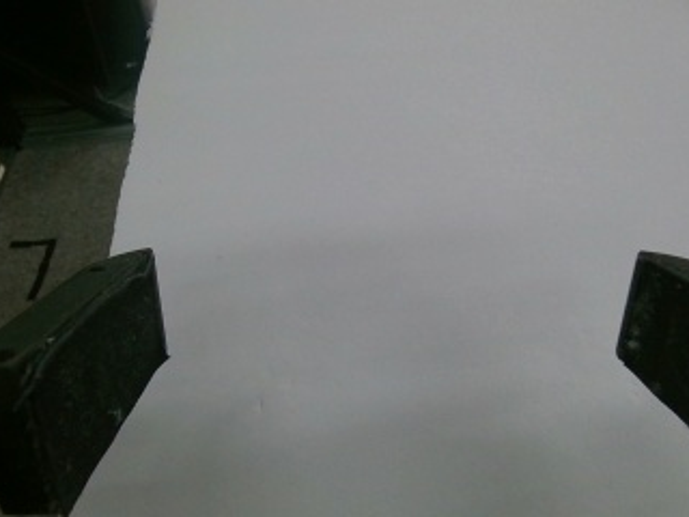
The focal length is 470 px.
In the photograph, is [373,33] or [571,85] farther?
[373,33]

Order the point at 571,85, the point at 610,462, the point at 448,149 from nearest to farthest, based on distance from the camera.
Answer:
the point at 610,462 < the point at 448,149 < the point at 571,85

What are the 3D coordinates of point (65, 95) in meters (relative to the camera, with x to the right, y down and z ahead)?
(-0.642, -0.375, 1.066)

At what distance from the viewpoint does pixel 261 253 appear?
16.4cm

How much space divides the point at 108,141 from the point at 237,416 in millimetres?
1246

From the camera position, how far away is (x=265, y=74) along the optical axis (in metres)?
0.229

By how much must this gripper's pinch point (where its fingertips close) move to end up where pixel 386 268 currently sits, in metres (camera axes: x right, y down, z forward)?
(0.005, 0.001, 0.048)

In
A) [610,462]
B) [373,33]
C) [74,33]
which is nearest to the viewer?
[610,462]

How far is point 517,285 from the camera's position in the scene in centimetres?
15.5

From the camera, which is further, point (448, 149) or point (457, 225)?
point (448, 149)

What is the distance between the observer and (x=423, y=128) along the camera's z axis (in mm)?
204

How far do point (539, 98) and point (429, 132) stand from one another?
0.193 ft

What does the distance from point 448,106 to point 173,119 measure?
0.124 m

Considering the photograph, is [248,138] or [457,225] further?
[248,138]

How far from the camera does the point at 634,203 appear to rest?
17.6 centimetres

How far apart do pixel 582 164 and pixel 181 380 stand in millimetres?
170

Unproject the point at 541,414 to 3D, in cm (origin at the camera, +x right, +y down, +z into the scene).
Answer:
(5.5, 4.3, 12.9)

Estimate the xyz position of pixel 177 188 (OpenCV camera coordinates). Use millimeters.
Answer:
(-66, -28, 183)

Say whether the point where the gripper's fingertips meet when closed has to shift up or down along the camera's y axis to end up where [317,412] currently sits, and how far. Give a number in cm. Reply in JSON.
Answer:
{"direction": "down", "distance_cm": 4.1}

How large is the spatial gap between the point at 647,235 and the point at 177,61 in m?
0.225

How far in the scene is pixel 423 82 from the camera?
0.224 meters

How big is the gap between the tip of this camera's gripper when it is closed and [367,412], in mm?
45

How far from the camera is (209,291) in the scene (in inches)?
6.09

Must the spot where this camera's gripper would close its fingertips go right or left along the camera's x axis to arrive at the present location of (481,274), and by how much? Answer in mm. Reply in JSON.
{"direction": "right", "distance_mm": 37}

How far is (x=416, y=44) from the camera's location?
0.245 meters

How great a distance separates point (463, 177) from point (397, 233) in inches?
1.58

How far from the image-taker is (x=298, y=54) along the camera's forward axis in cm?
23.9
